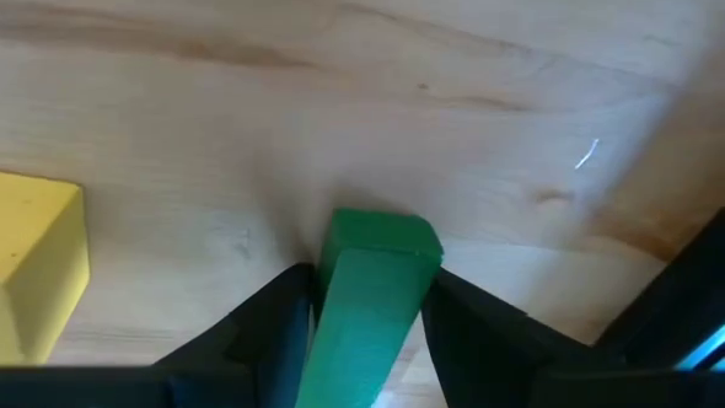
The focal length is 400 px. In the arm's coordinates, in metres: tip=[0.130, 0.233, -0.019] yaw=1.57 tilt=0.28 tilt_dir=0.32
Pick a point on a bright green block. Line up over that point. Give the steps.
Bright green block: pixel (371, 299)
Where the gripper would land: (367, 274)
Error right in the picture: about -0.002 m
Error up in the picture: about 0.006 m (as if seen from straight overhead; perspective puts the point's pixel below the landing spot)
Picture right, in the arm's axes = (cos(yaw), sin(yaw)) = (cos(1.57), sin(1.57)) = (0.001, 1.000)
Picture up, in the arm's axes = (-sin(yaw), cos(yaw)) = (-1.000, 0.001)
Move = error right * picture right + error up * picture up = -0.002 * (0.001, 1.000) + 0.006 * (-1.000, 0.001) = (-0.006, -0.002) m
Goal = tip + move = (0.130, 0.233) + (-0.006, -0.002) = (0.124, 0.231) m
Distance to move = sqrt((-0.006)^2 + (-0.002)^2) = 0.006 m
Already lined up (within 0.02 m)? 0.006 < 0.02, so yes
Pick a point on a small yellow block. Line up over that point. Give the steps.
Small yellow block: pixel (6, 267)
Where the gripper would land: (367, 274)
Error right in the picture: about -0.073 m
Error up in the picture: about 0.027 m
Picture right, in the arm's axes = (cos(yaw), sin(yaw)) = (cos(1.57), sin(1.57)) = (0.001, 1.000)
Picture up, in the arm's axes = (-sin(yaw), cos(yaw)) = (-1.000, 0.001)
Move = error right * picture right + error up * picture up = -0.073 * (0.001, 1.000) + 0.027 * (-1.000, 0.001) = (-0.027, -0.073) m
Goal = tip + move = (0.130, 0.233) + (-0.027, -0.073) = (0.103, 0.160) m
Distance to move = sqrt((-0.027)^2 + (-0.073)^2) = 0.078 m
Already lined up (within 0.02 m)? 0.078 >= 0.02, so no
